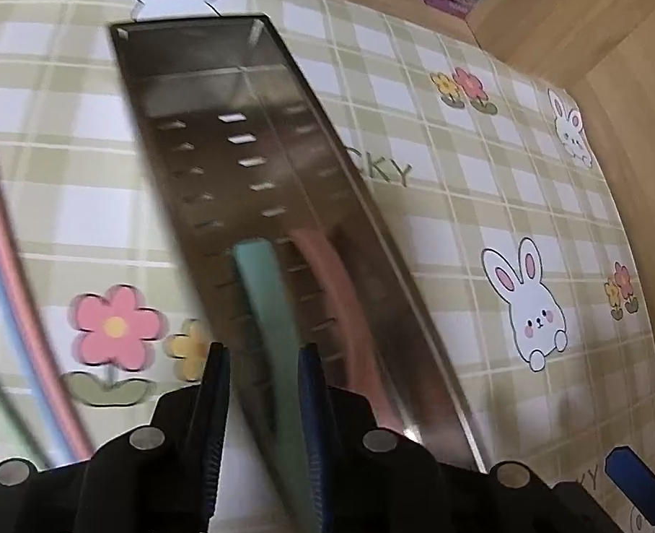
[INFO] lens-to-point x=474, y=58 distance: 411 millimeters
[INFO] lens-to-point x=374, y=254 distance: 209 millimeters
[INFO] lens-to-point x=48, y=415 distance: 149 millimeters
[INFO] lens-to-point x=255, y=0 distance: 292 millimeters
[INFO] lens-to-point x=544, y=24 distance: 389 millimeters
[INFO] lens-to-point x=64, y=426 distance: 150 millimeters
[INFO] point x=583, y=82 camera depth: 472 millimeters
